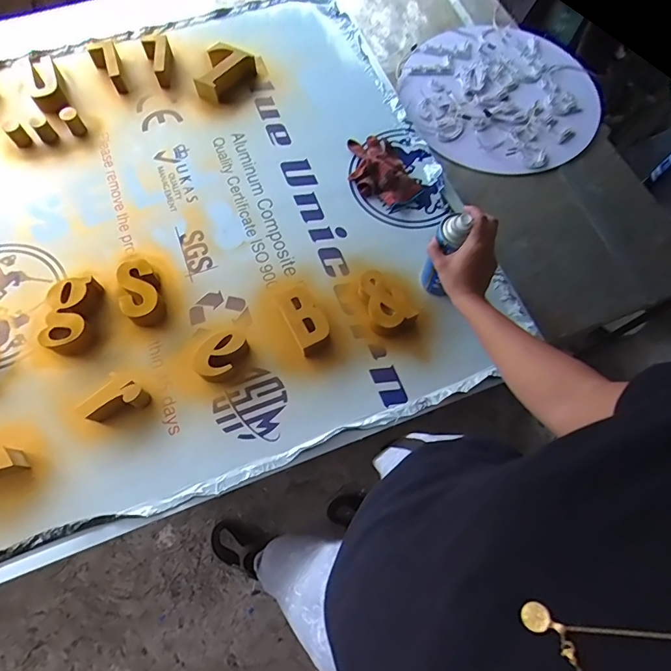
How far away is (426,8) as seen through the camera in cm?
128.5

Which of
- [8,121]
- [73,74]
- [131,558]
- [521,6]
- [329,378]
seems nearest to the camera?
[329,378]

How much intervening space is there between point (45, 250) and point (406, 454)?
29.94 inches

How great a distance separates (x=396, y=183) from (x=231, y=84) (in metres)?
0.46

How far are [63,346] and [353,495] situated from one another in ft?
3.21

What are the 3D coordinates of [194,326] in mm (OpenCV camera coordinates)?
(-252, -16, 773)

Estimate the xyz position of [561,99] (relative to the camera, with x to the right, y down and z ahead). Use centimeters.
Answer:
(57.4, -60.0, 110.2)

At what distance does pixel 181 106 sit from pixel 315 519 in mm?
1237

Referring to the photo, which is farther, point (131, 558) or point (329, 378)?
point (131, 558)

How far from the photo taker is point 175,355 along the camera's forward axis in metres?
0.74

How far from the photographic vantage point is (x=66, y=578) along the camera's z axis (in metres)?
1.31

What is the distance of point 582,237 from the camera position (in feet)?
3.07

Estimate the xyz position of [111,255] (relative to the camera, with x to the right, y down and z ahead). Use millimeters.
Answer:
(-427, -152, 827)

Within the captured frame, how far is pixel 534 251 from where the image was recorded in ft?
2.96

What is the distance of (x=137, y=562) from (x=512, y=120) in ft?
5.30

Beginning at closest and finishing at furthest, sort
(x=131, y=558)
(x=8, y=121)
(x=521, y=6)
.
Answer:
1. (x=8, y=121)
2. (x=131, y=558)
3. (x=521, y=6)

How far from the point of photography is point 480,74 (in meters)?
1.14

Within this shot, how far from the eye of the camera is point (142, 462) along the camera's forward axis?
2.242ft

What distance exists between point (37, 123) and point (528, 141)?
107.3 centimetres

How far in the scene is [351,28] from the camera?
1.13 meters

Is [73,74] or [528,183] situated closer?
[528,183]

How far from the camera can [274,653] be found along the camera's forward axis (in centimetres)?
124.4

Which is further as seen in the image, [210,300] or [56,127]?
[56,127]
